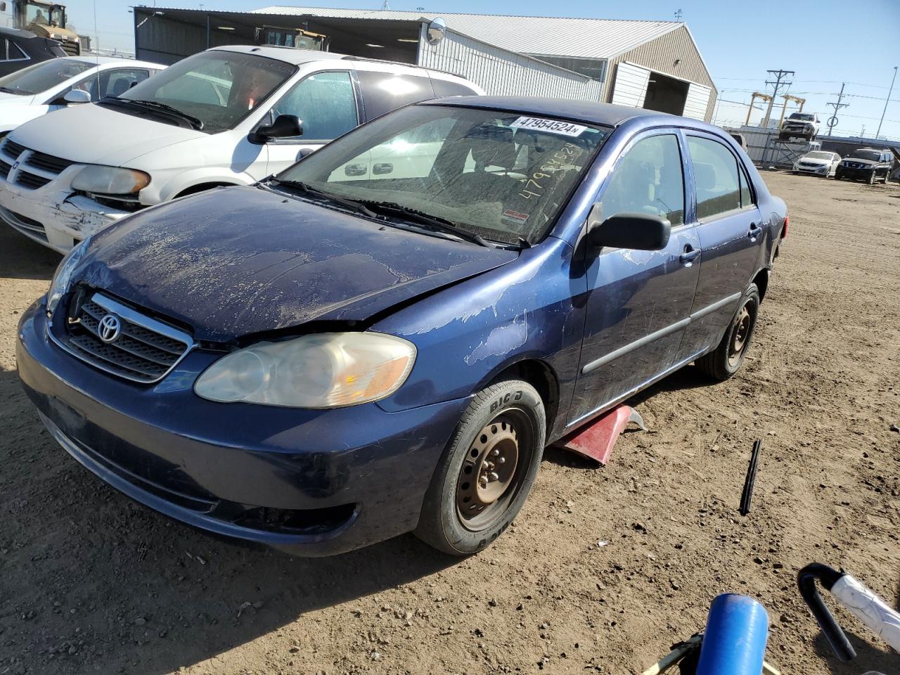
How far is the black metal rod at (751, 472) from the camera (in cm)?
345.3
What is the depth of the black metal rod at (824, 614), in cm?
192.7
